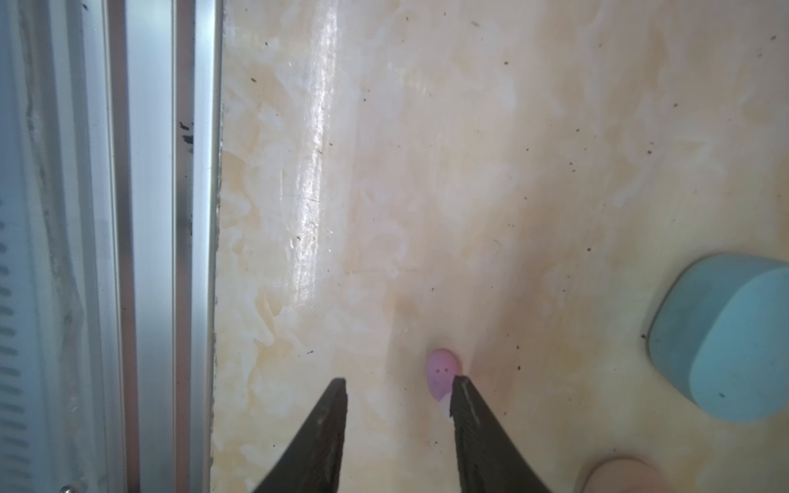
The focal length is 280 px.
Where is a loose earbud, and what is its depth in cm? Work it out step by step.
Pixel: (441, 371)
Opposite edges: (431, 394), (450, 351)
Size in the image = sqrt((450 - 431)**2 + (394 - 351)**2) = 47 px
True size ~ 2.2 cm
Distance from the camera = focal length * true size / size in the image = 280 * 2.2 / 47 = 13.1 cm
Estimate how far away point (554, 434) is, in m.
0.139
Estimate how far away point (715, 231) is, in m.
0.116
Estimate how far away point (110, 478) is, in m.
0.161
